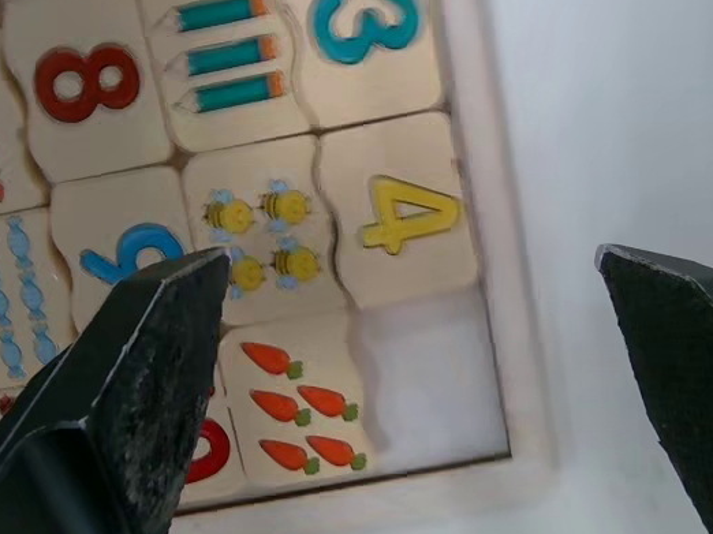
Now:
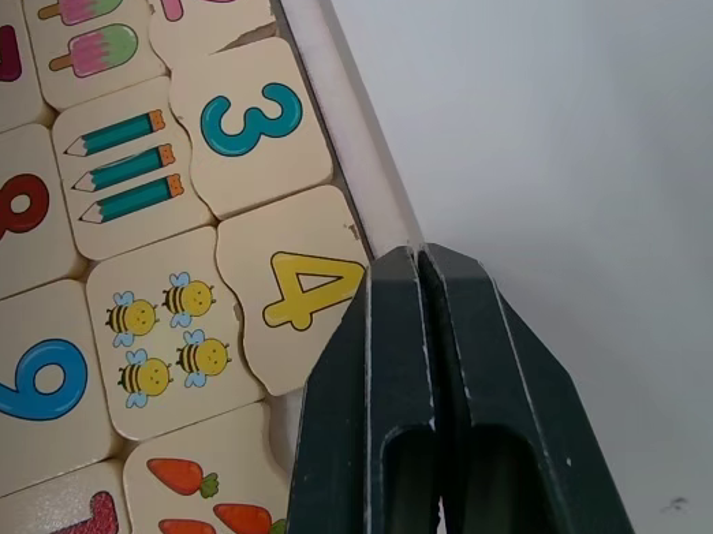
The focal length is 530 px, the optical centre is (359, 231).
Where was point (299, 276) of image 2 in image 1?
[396, 203]
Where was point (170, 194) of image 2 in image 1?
[269, 94]
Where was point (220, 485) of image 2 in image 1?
[304, 371]
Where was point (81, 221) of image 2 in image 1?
[176, 108]
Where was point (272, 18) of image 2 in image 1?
out of view
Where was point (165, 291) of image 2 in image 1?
[263, 195]
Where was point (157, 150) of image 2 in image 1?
[257, 41]
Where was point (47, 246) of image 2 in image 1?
[141, 129]
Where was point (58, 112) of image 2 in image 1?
out of view
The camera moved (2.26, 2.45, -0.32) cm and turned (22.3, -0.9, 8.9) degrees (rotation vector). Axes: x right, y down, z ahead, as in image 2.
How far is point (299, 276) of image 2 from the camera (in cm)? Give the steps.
Same point in image 1: (396, 203)
Lens distortion: small
Corrected for the turn = (396, 203) rotated by (-22.3, 0.9, -8.9) degrees = (418, 409)
Shift in y = 409 − 276 = 133 px
Pixels from centre = 409 − 231 = 178 px
Depth = (focal length × move down − pixels from centre × move ahead) ÷ shift = (530 × 2.45 − 178 × (-0.32)) ÷ 133 = (1298.5 − (-56.96)) ÷ 133 = 1355.46 ÷ 133 = 10.2 cm
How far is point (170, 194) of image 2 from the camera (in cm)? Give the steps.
Same point in image 1: (269, 94)
Lens distortion: small
Corrected for the turn = (269, 94) rotated by (-22.3, 0.9, -8.9) degrees = (275, 318)
Shift in y = 318 − 194 = 124 px
Pixels from centre = 318 − 231 = 87 px
Depth = (focal length × move down − pixels from centre × move ahead) ÷ shift = (530 × 2.45 − 87 × (-0.32)) ÷ 124 = (1298.5 − (-27.84)) ÷ 124 = 1326.34 ÷ 124 = 10.7 cm
